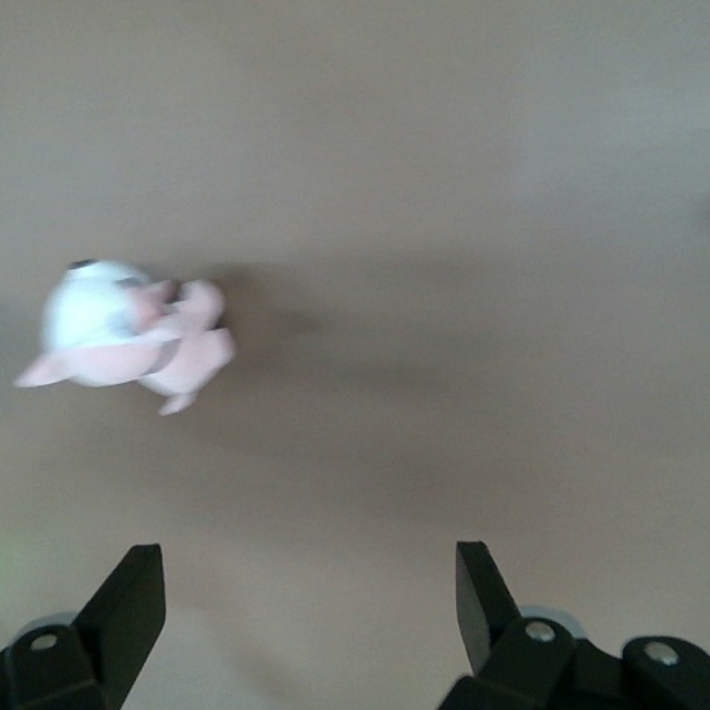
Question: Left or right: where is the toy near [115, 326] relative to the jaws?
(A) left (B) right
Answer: (A)

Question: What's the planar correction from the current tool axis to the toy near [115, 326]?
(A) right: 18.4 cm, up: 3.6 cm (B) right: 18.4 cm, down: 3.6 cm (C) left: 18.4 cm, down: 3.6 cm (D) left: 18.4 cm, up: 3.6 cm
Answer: (D)

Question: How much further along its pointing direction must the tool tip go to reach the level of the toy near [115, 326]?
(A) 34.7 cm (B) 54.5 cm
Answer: (A)

